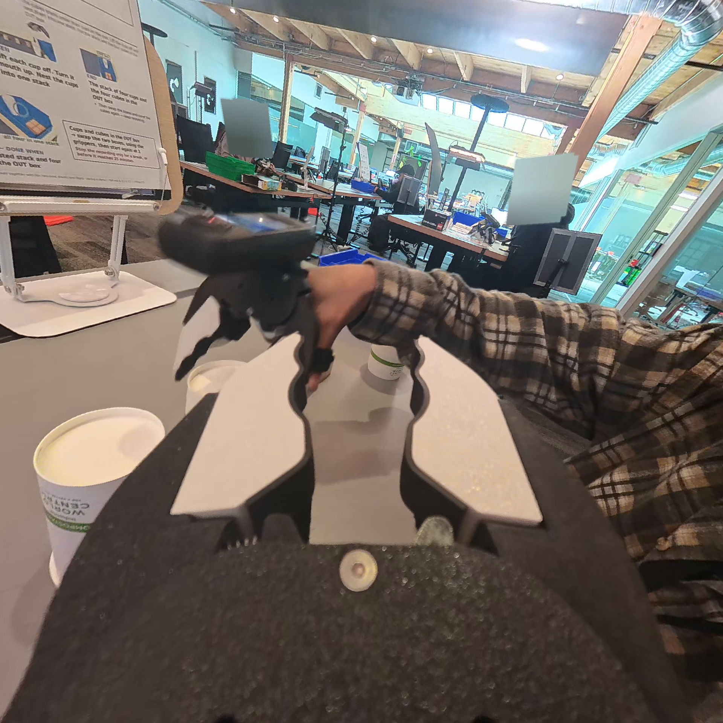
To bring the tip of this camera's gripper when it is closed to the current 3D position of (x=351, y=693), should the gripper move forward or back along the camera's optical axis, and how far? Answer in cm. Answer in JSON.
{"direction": "back", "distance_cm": 10.6}

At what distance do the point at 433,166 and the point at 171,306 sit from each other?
2223mm

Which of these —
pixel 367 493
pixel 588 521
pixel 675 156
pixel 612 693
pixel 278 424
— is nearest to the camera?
pixel 612 693

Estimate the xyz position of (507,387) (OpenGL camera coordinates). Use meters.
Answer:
(0.169, -0.030, -0.349)

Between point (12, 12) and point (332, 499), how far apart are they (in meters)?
0.607

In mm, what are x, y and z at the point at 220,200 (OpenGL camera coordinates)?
(-1131, 1291, -2439)

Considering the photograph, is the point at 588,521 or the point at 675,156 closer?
the point at 588,521

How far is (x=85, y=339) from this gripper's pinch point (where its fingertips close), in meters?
0.474

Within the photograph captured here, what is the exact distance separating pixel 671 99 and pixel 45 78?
760.6 centimetres

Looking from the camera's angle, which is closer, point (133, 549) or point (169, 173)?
point (133, 549)

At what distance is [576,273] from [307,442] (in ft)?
6.515

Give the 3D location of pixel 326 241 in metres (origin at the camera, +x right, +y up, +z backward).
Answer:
(-0.491, 1.673, -4.231)

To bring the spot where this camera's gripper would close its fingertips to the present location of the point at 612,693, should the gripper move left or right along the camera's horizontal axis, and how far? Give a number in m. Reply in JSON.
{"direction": "right", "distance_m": 0.033}

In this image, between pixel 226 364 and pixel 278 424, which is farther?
pixel 226 364

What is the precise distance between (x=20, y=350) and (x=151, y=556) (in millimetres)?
502

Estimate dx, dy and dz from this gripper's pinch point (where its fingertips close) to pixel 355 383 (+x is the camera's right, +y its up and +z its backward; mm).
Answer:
(-9, -47, -357)

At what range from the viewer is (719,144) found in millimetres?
3441

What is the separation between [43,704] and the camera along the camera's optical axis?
0.039 meters

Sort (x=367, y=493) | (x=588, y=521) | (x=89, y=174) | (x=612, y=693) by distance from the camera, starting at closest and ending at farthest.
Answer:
(x=612, y=693), (x=588, y=521), (x=367, y=493), (x=89, y=174)

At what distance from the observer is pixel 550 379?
1.115 ft

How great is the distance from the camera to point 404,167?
4.341m

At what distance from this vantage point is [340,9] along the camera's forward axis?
3611 mm

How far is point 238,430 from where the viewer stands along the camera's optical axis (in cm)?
7.9

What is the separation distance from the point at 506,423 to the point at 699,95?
6857 mm

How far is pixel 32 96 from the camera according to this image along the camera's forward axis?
0.343 metres

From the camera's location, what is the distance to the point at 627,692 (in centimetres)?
3.8

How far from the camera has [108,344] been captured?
1.386ft
